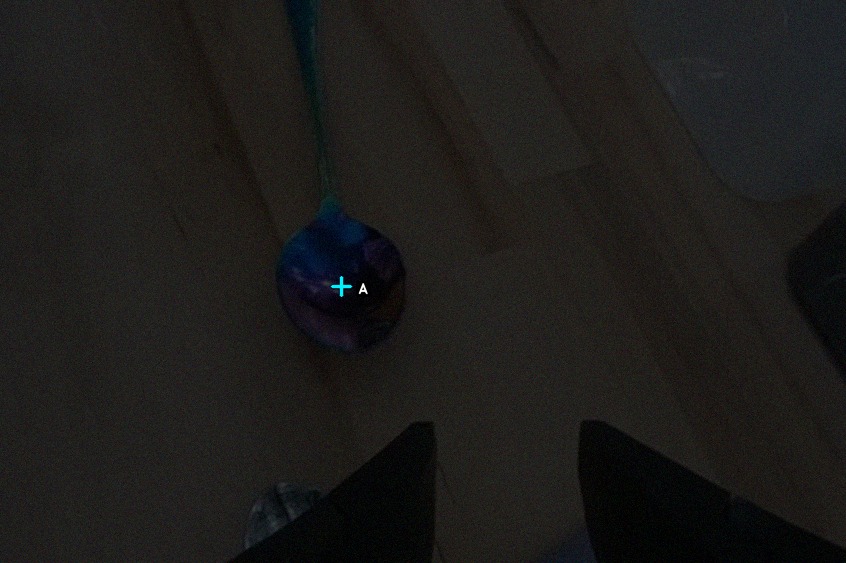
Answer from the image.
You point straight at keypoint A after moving 4.7 cm left and 0.5 cm up.
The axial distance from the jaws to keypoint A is 8.5 cm.
